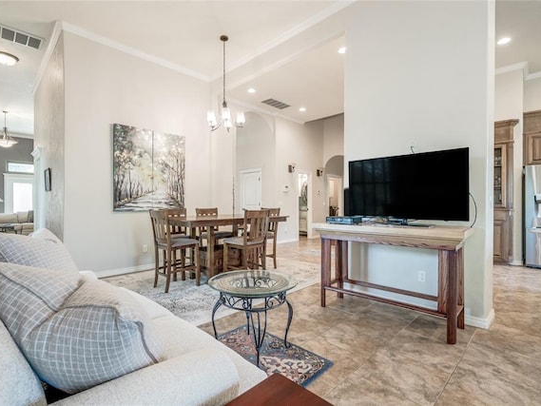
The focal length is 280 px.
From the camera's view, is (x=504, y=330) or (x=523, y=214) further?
(x=523, y=214)

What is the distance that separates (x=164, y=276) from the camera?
3748 millimetres

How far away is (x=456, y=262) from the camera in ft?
7.12

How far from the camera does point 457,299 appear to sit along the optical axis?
91.9 inches

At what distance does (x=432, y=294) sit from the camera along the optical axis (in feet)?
8.79

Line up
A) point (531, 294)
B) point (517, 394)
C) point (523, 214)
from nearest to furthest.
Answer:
1. point (517, 394)
2. point (531, 294)
3. point (523, 214)

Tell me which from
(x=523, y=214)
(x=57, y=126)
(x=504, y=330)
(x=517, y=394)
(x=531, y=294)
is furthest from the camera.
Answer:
(x=523, y=214)

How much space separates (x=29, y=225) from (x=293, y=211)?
6.54 meters

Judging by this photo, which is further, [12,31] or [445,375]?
[12,31]

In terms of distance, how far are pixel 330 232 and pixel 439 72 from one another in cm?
179

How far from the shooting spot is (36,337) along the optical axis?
67 centimetres

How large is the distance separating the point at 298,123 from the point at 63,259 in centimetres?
695

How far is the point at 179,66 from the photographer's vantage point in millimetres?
4807

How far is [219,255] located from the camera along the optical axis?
3.85 m

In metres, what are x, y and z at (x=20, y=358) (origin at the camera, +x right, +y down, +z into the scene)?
(-0.58, 0.36, 0.63)

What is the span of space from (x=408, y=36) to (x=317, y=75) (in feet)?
7.13

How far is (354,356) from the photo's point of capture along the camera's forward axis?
1.95m

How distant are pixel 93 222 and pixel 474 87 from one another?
4.66 metres

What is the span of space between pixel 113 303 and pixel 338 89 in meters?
5.69

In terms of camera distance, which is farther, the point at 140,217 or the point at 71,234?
the point at 140,217

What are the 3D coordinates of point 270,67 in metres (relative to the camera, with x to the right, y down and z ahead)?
(-0.01, -2.13, 4.40)

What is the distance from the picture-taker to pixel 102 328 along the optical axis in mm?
663

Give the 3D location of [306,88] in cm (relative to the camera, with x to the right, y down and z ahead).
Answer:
(69, -220, 538)
